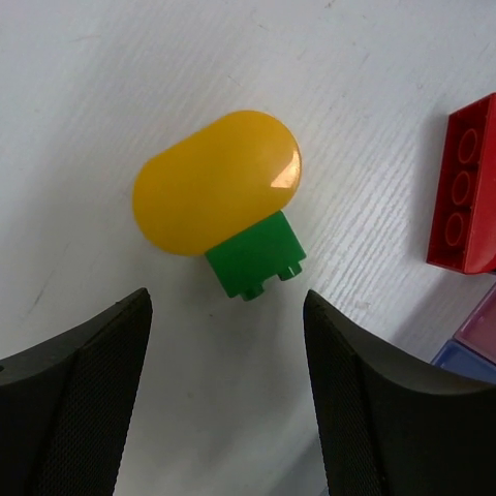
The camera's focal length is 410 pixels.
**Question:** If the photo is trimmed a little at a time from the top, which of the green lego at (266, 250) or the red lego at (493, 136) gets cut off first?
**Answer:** the red lego

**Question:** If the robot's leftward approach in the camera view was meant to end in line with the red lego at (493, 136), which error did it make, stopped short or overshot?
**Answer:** overshot

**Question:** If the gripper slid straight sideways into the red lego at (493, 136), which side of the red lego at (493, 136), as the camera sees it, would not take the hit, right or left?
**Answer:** right

